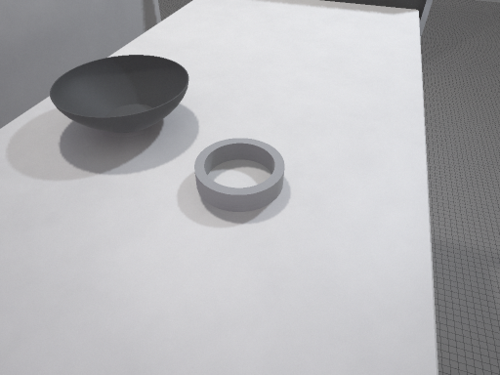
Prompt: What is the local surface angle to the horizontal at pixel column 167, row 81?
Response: 47°

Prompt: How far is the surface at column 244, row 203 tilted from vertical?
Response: 0°

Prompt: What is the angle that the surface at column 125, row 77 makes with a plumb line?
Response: 44°

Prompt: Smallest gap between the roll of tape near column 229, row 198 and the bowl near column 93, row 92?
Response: 7 cm

